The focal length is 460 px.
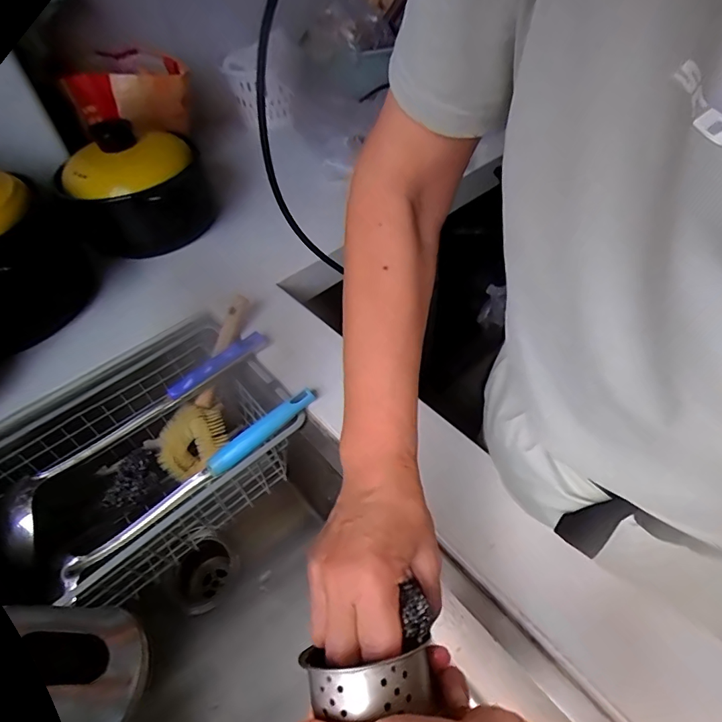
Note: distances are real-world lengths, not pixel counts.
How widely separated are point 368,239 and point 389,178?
4.2 cm

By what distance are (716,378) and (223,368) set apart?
1.574 feet

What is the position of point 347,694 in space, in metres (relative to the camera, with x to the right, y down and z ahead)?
(-0.006, 0.163, 0.224)

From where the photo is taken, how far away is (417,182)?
11.62 inches

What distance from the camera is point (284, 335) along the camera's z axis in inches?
22.56

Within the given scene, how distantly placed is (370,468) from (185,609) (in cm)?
44.4

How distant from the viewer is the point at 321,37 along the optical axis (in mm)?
939

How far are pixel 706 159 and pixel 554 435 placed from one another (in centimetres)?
18.8

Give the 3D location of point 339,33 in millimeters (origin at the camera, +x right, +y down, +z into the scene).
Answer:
(-47, -702, 982)

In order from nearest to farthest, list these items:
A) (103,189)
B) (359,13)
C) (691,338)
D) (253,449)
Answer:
(691,338), (253,449), (103,189), (359,13)

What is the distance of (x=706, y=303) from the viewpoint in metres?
0.148

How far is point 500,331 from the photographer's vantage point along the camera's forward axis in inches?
48.87

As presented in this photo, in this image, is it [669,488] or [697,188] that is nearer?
[697,188]

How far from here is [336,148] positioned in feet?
2.874

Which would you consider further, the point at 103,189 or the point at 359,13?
the point at 359,13

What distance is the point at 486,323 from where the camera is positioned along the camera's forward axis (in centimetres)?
124.1

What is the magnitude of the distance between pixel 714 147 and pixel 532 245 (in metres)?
0.097

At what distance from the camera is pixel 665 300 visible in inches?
6.35

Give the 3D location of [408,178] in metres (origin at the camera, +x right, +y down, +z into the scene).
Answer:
(0.030, -0.117, 0.293)

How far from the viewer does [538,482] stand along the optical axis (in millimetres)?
341

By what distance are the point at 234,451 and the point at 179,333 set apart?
21.3 centimetres

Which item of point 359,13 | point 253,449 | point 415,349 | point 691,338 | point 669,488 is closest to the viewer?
point 691,338
